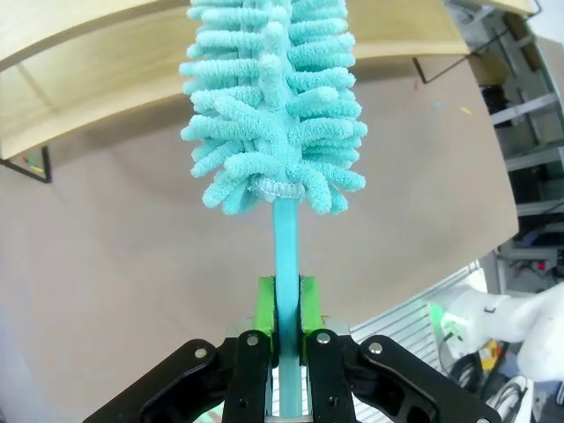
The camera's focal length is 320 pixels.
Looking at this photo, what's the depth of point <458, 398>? Approximately 7.2 cm
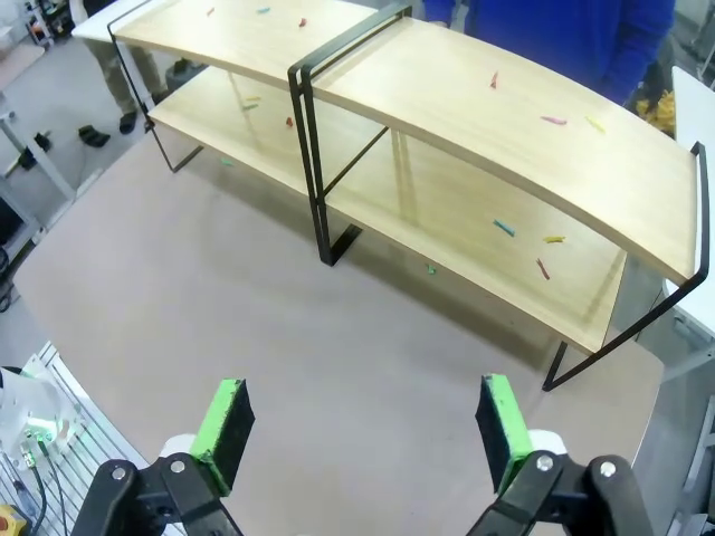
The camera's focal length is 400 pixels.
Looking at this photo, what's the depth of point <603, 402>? Approximately 52.8 cm
